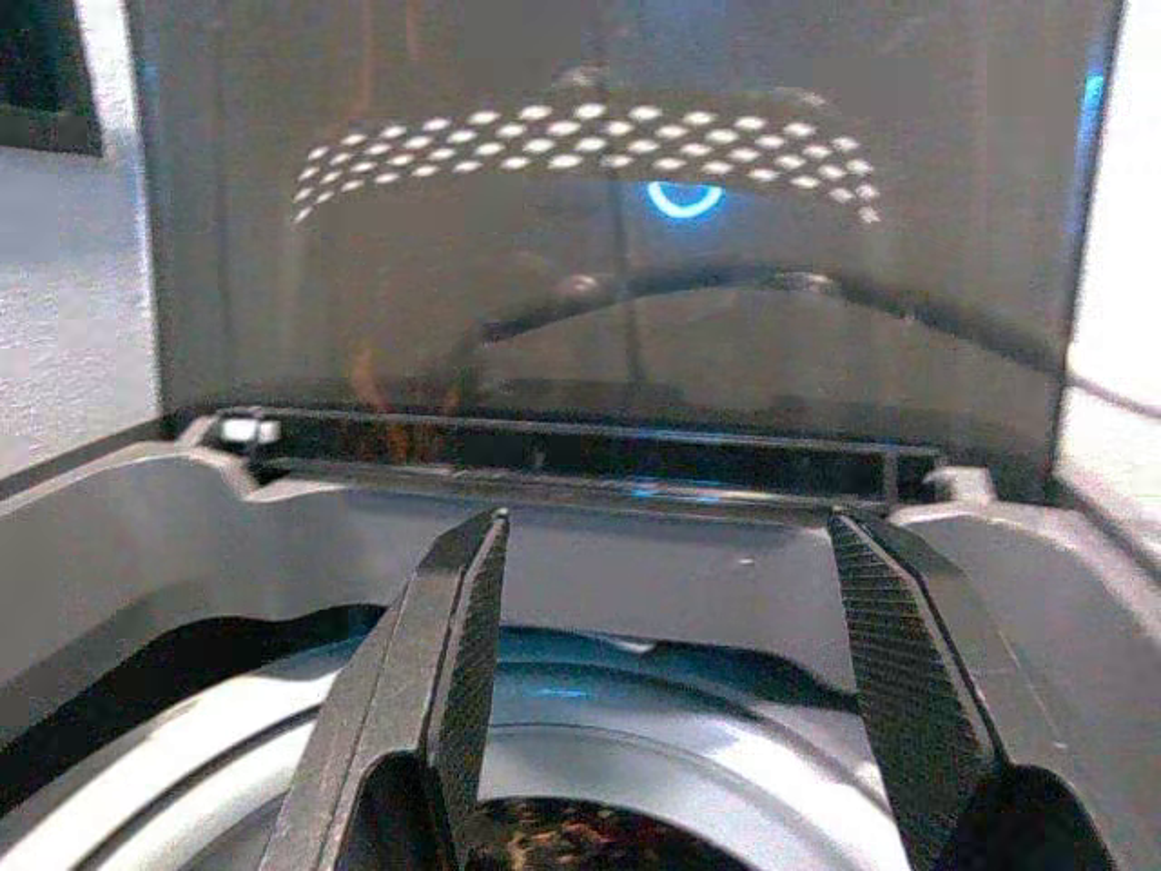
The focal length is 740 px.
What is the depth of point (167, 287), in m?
0.358
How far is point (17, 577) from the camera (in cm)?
28.8
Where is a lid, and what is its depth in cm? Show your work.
Position in the image: (795, 216)
Opposite edges: (156, 245), (1078, 245)
Size in the image = 1078 − 156 = 922 px
True size ≈ 39.9 cm
Distance from the camera = focal length × true size ÷ size in the image = 740 × 39.9 ÷ 922 = 32.0 cm
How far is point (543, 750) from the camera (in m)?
0.373
